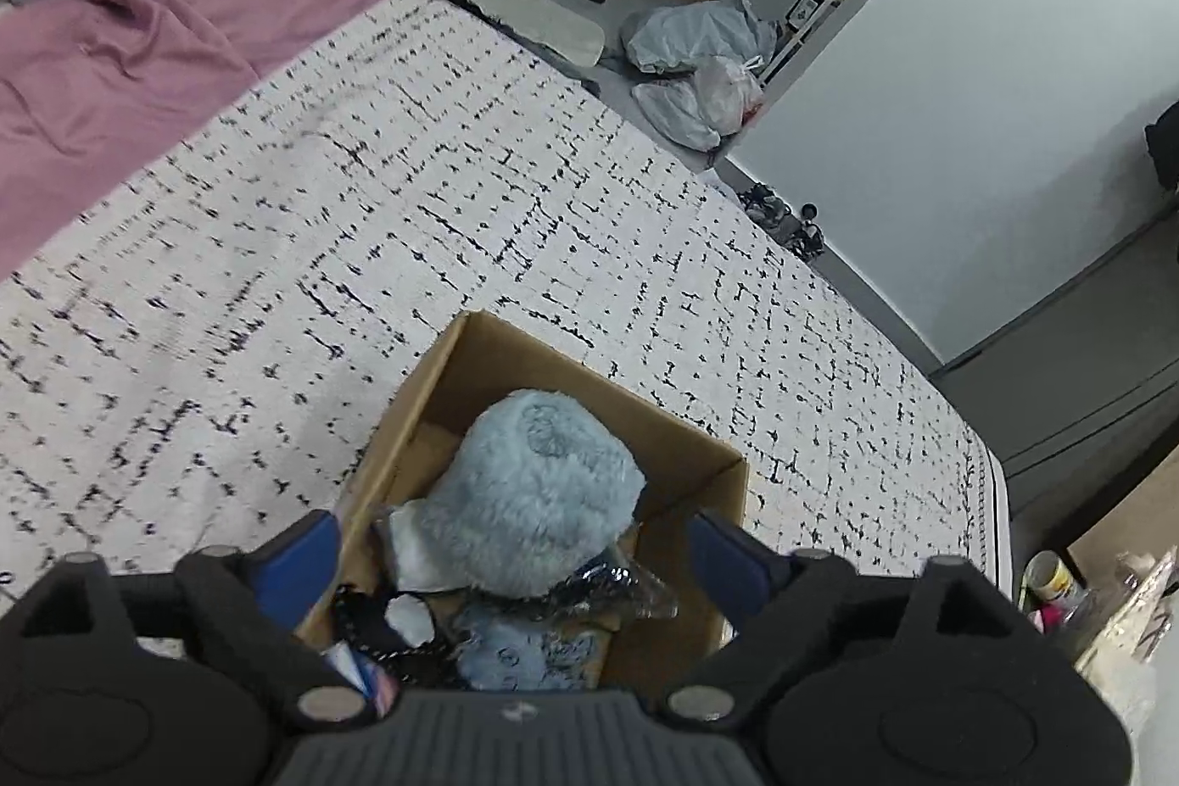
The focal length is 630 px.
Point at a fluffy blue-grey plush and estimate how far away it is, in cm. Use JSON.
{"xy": [537, 489], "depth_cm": 23.0}
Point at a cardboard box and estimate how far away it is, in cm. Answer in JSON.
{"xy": [481, 359], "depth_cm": 28.6}
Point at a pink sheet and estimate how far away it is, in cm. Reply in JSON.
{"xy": [160, 57], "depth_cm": 38.8}
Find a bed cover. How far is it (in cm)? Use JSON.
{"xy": [188, 370], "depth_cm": 27.7}
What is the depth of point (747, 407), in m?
0.463
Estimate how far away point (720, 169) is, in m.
1.466
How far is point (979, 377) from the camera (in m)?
1.379
